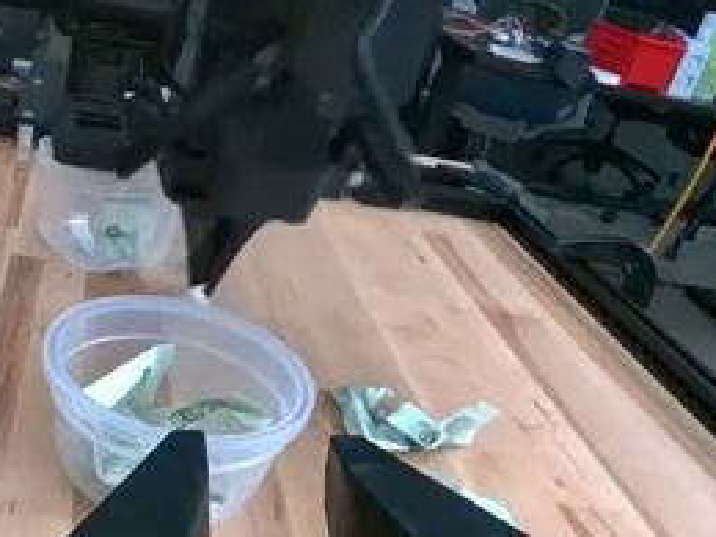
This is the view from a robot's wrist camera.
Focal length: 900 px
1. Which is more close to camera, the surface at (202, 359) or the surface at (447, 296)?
the surface at (202, 359)
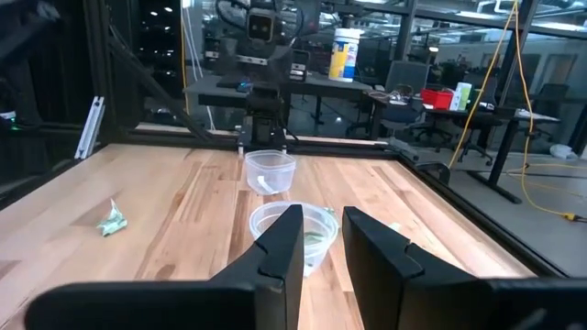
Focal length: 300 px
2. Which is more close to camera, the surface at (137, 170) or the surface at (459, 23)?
the surface at (137, 170)
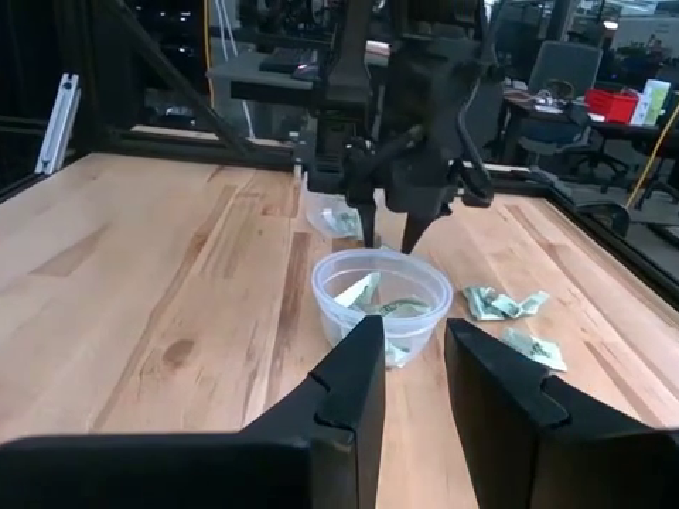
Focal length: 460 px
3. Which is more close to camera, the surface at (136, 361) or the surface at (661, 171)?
the surface at (136, 361)
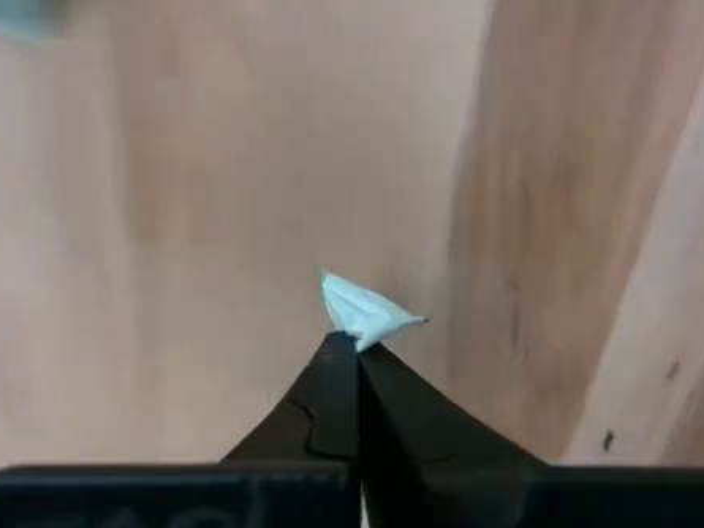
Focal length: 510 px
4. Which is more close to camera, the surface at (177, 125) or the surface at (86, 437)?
the surface at (177, 125)
